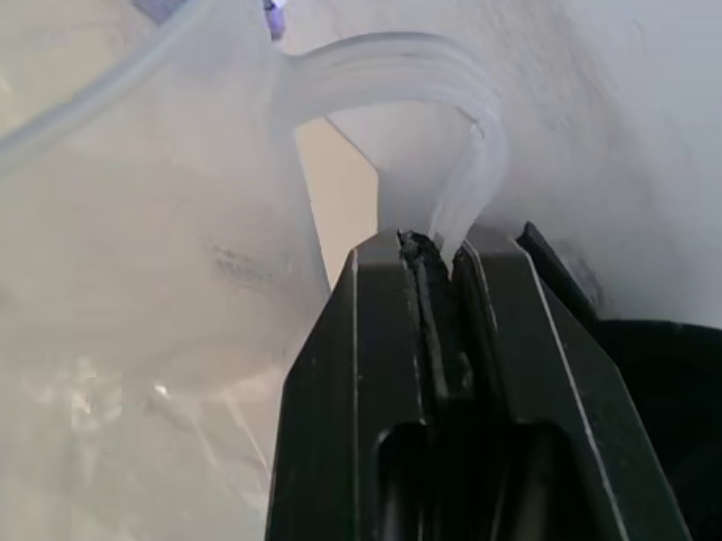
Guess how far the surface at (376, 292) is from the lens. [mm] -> 69 mm
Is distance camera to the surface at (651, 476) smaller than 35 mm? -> no
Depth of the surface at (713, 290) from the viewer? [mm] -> 835 mm
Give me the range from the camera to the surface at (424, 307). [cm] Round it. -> 7 cm
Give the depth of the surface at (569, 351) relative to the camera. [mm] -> 63 mm
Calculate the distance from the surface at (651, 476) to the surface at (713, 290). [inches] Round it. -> 35 in
